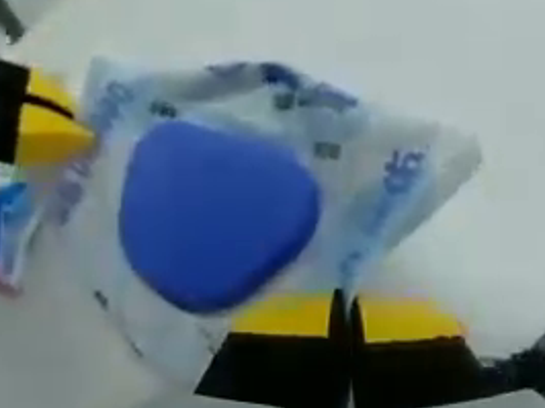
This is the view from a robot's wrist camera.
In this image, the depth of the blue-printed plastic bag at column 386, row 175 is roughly 13.5 cm.
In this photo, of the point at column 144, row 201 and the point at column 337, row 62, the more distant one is the point at column 337, row 62.
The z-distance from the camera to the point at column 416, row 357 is 8.1 cm.
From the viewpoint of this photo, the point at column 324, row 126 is 15.6 cm away.
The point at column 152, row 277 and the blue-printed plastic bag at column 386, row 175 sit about 10.3 cm from each other.
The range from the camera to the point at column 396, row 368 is 8.0 cm.
